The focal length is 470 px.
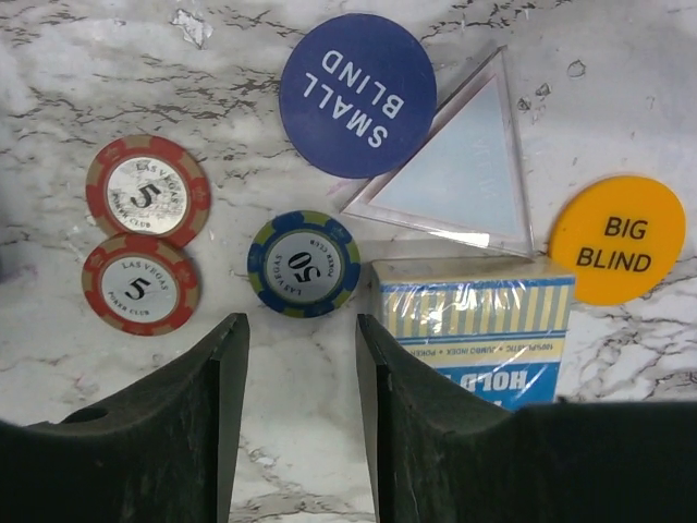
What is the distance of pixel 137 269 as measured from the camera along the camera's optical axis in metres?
0.158

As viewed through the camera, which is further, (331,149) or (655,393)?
(655,393)

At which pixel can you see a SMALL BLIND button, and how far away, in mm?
[357,95], 143 mm

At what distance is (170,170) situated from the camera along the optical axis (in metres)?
0.150

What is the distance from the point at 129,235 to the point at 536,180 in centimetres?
13.9

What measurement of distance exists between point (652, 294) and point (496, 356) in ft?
0.241

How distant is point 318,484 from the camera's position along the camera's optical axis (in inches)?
8.08

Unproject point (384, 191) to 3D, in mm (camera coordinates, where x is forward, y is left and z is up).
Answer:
(156, -12, 23)

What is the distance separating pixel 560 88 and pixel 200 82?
115 millimetres

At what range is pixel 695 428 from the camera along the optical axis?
0.034 metres

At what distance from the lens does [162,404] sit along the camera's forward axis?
77 millimetres

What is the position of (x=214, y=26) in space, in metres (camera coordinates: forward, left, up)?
(0.139, 0.040, 0.070)

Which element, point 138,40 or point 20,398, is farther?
point 20,398

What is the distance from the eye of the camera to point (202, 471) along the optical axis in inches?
3.37

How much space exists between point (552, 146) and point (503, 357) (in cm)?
7.4

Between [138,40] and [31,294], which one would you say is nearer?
[138,40]

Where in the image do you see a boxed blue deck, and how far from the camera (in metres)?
(472, 327), 0.160 metres

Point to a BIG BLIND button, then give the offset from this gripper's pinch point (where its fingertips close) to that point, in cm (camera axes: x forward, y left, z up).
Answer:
(616, 240), offset (2.6, -11.0, 2.7)

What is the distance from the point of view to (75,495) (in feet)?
0.156

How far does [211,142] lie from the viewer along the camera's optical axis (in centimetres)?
15.1
